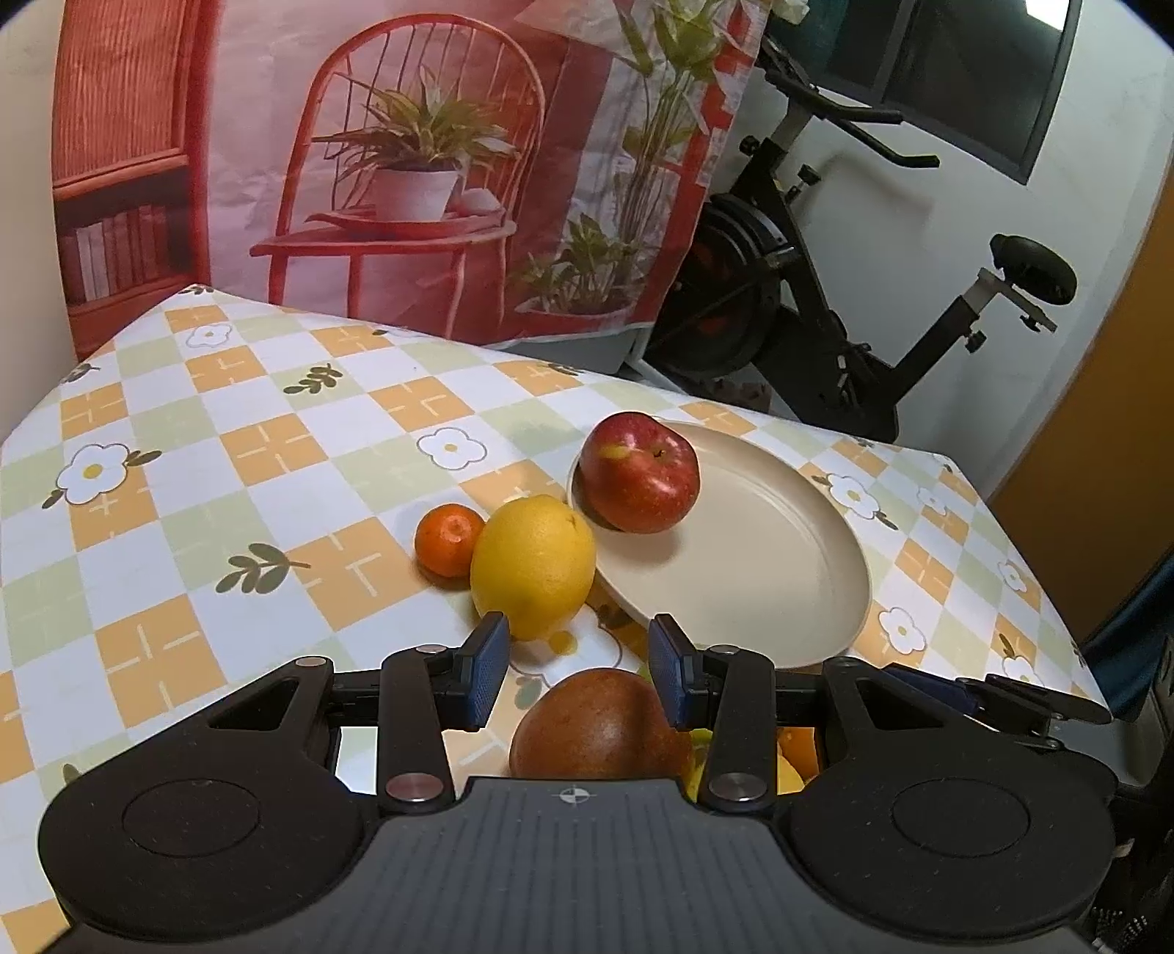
narrower than 0.05 meters, the apple? Reply YES or NO.
=> NO
What's the range from the camera to the apple? (in meters) Roughly is fine. Digits only.
=> 0.28
Along the viewing direction, how far away is the beige plate? (in meters) Roughly is fine. Digits only.
=> 0.32
the depth at the lemon at (532, 571)? (in meters) Roughly is fine. Digits only.
=> 0.23
